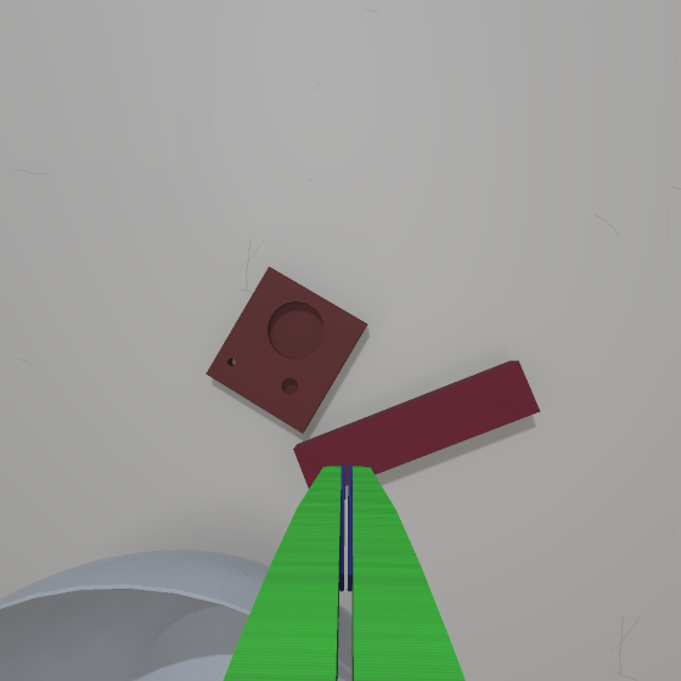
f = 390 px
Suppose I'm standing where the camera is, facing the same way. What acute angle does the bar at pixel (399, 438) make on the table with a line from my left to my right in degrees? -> 22°
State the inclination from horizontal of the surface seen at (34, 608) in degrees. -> 59°
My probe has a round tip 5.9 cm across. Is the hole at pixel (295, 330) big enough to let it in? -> No
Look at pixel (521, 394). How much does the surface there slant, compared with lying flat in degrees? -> 0°
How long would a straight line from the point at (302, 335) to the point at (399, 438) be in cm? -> 7.9 cm
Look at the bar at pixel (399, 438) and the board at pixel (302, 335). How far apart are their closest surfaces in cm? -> 0.5 cm
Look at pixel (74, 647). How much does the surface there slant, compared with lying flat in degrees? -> 41°
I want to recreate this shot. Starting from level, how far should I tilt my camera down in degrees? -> 86°
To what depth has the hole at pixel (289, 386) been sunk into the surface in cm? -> 0.5 cm
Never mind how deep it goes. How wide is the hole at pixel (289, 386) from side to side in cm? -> 0.9 cm
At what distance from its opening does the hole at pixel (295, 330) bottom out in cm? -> 0.5 cm
